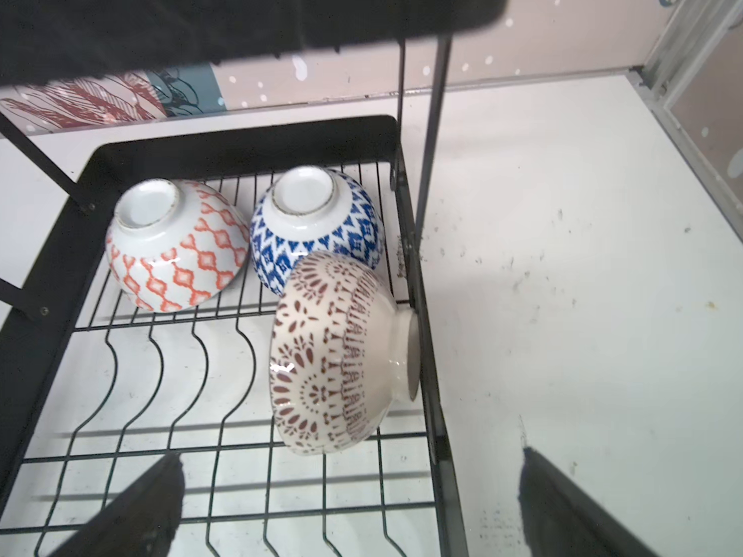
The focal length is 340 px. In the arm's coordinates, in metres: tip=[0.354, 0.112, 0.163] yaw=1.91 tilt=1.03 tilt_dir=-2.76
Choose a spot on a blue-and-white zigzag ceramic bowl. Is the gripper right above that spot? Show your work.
Blue-and-white zigzag ceramic bowl: pixel (322, 225)
Spot straight below the gripper: (370, 489)
Gap right in the picture ≈ -0.029 m
Gap up in the picture ≈ 0.150 m
Picture right, in the arm's axes = (cos(yaw), sin(yaw)) = (cos(1.91), sin(1.91)) = (-0.333, 0.943)
Picture up, in the arm's axes = (-sin(yaw), cos(yaw)) = (-0.943, -0.333)
Move = gap right × picture right + gap up × picture up = -0.029 × (-0.333, 0.943) + 0.150 × (-0.943, -0.333) = (-0.132, -0.077) m
Goal = tip + move = (0.354, 0.112) + (-0.132, -0.077) = (0.222, 0.035) m
Length of the move = √((-0.132)² + (-0.077)²) = 0.153 m
Lined up (within 0.02 m)? 0.153 ≥ 0.02, so no
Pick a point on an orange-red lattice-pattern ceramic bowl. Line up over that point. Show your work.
Orange-red lattice-pattern ceramic bowl: pixel (180, 251)
Spot straight below the gripper: (370, 489)
Gap right in the picture ≈ -0.136 m
Gap up in the picture ≈ 0.140 m
Picture right, in the arm's axes = (cos(yaw), sin(yaw)) = (cos(1.91), sin(1.91)) = (-0.333, 0.943)
Picture up, in the arm's axes = (-sin(yaw), cos(yaw)) = (-0.943, -0.333)
Move = gap right × picture right + gap up × picture up = -0.136 × (-0.333, 0.943) + 0.140 × (-0.943, -0.333) = (-0.087, -0.175) m
Goal = tip + move = (0.354, 0.112) + (-0.087, -0.175) = (0.267, -0.063) m
Length of the move = √((-0.087)² + (-0.175)²) = 0.195 m
Lined up already (within 0.02 m)? 0.195 ≥ 0.02, so no
